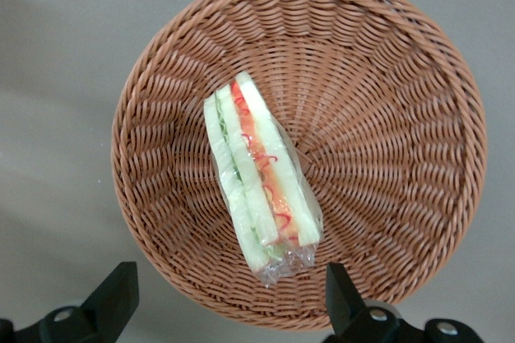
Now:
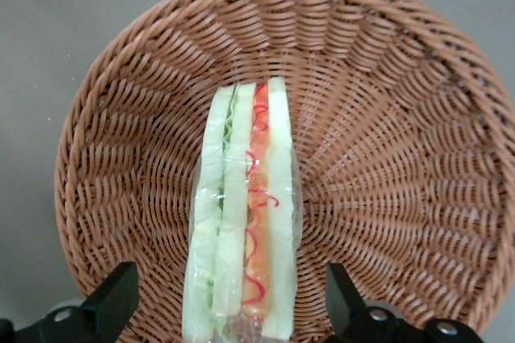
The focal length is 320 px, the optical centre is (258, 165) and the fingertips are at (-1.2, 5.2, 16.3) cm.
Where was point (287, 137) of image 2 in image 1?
[265, 111]
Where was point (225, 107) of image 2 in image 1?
[214, 111]
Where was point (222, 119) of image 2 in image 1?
[216, 121]
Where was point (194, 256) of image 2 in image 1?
[235, 216]
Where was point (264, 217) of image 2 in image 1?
[270, 171]
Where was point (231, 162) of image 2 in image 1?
[234, 146]
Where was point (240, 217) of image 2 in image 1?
[254, 178]
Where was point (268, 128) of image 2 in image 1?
[249, 111]
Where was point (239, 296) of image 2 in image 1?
[274, 226]
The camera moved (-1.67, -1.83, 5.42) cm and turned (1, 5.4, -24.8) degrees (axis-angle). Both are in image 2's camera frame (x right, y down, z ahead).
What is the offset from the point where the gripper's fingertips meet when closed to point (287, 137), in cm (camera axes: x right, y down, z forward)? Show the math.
In image 1: (265, 111)
Lens distortion: small
With the camera's turn undone = (265, 111) rotated by (-1, -5.4, 24.8) degrees = (257, 118)
Disparity in x = 257 - 287 = -30 px
Pixels from centre = 257 - 258 = -1 px
Depth = (focal length * move right - pixels from centre * move ahead) / disparity = (320 * (-1.67) - (-1) * 5.42) / (-30) = (-534.4 - (-5.42)) / (-30) = -528.98 / (-30) = 17.6 cm
Right of the camera = (x - centre x) * depth / focal length = (287 - 258) * 17.6 / 320 = 1.6 cm
Down from the camera = (y - centre y) * depth / focal length = (137 - 165) * 17.6 / 320 = -1.5 cm
From the fingertips = (right, down, depth) - fingertips = (1.6, -1.5, 17.6) - (-1.2, 5.2, 16.3) = (2.8, -6.7, 1.3) cm
Between the fingers? no
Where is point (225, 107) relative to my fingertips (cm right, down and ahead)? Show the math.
In image 1: (214, 111)
Lens distortion: small
With the camera's turn undone = (214, 111) rotated by (-1, -5.4, 24.8) degrees = (210, 96)
Disparity in x = 210 - 225 = -15 px
Pixels from centre = 210 - 258 = -48 px
Depth = (focal length * move right - pixels from centre * move ahead) / disparity = (320 * (-1.67) - (-48) * 5.42) / (-15) = (-534.4 - (-260.16)) / (-15) = -274.24 / (-15) = 18.3 cm
Right of the camera = (x - centre x) * depth / focal length = (225 - 258) * 18.3 / 320 = -1.9 cm
Down from the camera = (y - centre y) * depth / focal length = (107 - 165) * 18.3 / 320 = -3.3 cm
From the fingertips = (right, down, depth) - fingertips = (-1.9, -3.3, 18.3) - (-1.2, 5.2, 16.3) = (-0.7, -8.5, 2.0) cm
Between the fingers? no
